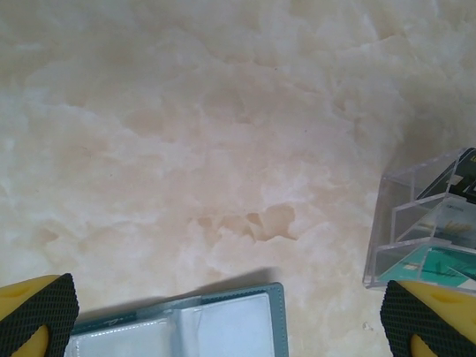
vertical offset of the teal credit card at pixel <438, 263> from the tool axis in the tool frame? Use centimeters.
It's 11.3cm down.
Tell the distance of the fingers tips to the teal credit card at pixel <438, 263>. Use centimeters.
Something like 24.5cm.
